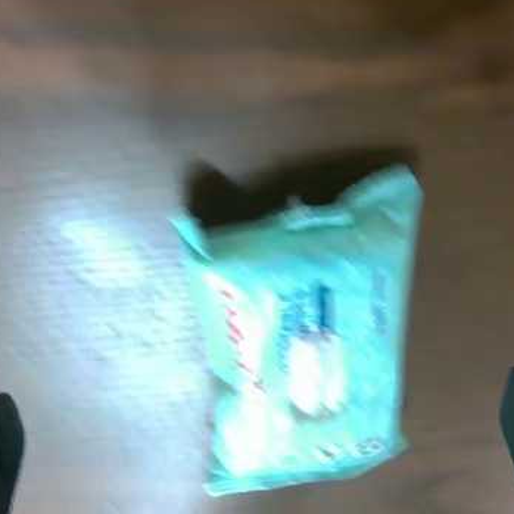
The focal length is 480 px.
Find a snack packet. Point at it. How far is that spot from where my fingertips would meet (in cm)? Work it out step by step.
Where the fingertips would meet: pixel (243, 422), depth ~ 9.5 cm
Snack packet: pixel (299, 276), depth ~ 14.6 cm
Forward = object depth - fingertip depth = 14.6 - 9.5 = 5.1 cm
Right of the fingertips ~ 1.7 cm
Down from the fingertips ~ -2.6 cm
Straight-line distance = sqrt(forward**2 + right**2 + down**2) = sqrt(5.1**2 + 1.7**2 + (-2.6)**2) = 6.0 cm
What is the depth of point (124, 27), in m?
0.14
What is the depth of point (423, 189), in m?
0.17
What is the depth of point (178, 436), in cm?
21.1
